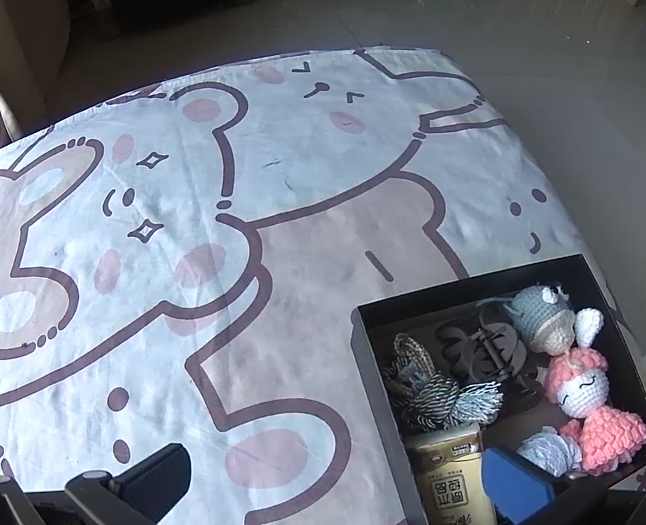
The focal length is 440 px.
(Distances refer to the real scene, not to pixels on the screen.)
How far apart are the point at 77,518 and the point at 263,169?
0.405 m

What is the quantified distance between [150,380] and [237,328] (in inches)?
3.34

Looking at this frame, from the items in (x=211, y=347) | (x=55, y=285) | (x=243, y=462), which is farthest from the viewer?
(x=55, y=285)

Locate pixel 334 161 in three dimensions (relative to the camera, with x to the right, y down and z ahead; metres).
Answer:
(0.012, -0.107, 0.455)

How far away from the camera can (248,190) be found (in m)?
0.434

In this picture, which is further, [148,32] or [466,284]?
[148,32]

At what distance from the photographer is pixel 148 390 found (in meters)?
0.326

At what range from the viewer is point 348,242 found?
39.9 centimetres

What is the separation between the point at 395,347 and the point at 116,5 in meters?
1.094

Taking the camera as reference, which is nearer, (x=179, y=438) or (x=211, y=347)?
(x=179, y=438)

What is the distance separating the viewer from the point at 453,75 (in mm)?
558

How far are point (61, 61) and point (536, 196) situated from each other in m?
1.111

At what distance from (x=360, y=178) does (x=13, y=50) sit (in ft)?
2.102

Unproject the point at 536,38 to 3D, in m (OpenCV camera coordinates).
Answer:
(0.578, -0.659, 1.018)

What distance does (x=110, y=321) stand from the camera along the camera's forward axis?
0.359 m

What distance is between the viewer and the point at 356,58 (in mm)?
558

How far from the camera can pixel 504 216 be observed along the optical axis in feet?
1.383

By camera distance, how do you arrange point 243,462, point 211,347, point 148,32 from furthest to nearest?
point 148,32 → point 211,347 → point 243,462

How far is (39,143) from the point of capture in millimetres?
496

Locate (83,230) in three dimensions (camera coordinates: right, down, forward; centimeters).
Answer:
(-25.2, -4.3, 41.7)

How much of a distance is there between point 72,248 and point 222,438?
259 millimetres

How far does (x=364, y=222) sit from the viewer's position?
16.18 inches

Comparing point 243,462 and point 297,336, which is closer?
point 243,462
